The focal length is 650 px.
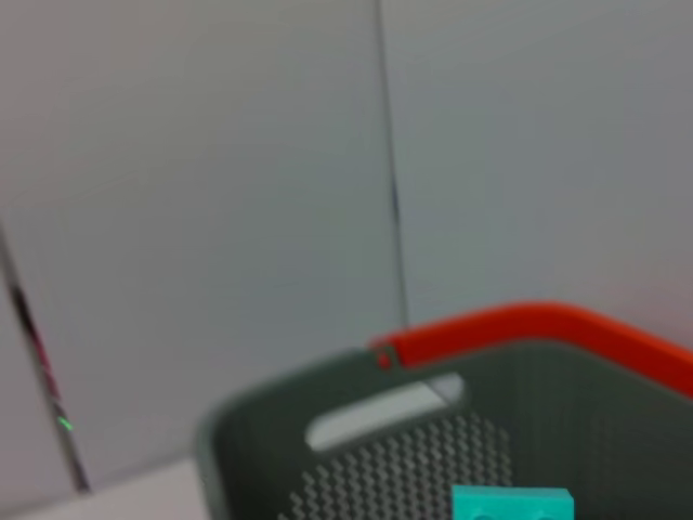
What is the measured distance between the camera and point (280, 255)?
633 mm

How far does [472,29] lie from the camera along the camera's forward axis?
62.0cm

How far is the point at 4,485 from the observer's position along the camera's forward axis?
1.974 ft

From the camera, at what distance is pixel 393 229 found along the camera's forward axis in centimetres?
67.5

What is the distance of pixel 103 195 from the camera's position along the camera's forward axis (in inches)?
21.72

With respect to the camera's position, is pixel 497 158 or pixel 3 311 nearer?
pixel 3 311

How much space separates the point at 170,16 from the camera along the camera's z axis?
0.525 meters

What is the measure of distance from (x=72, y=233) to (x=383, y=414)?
343 millimetres

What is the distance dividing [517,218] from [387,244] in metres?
0.143

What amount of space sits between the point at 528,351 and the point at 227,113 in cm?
32.1

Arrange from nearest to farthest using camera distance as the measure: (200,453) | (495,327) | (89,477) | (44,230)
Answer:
(200,453) → (495,327) → (44,230) → (89,477)

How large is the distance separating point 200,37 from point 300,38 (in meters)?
0.085

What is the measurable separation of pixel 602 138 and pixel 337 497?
36.9 cm

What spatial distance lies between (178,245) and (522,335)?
1.036 feet

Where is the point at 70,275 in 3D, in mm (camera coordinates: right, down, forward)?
(-241, 12, 563)

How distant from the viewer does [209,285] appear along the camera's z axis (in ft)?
2.016

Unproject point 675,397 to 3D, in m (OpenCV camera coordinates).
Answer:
(0.179, 0.075, 0.369)

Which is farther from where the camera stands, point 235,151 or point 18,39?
point 235,151

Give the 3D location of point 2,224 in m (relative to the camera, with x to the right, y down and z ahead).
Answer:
(-0.281, -0.029, 0.530)

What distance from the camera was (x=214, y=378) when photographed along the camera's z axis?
648 mm

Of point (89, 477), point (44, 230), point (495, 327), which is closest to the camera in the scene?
point (495, 327)

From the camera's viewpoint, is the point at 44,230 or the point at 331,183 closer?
the point at 44,230

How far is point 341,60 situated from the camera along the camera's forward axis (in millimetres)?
591
